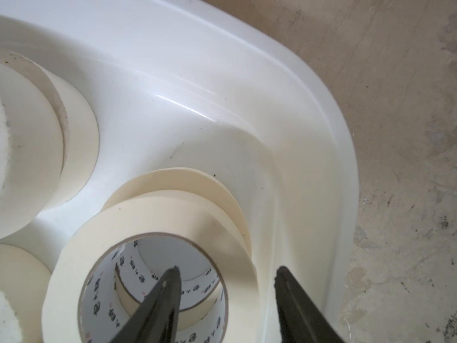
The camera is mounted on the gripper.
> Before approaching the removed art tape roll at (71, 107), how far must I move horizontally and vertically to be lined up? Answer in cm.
left by 11.5 centimetres / up by 5.9 centimetres
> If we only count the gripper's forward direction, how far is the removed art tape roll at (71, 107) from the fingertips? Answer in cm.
8.5 centimetres
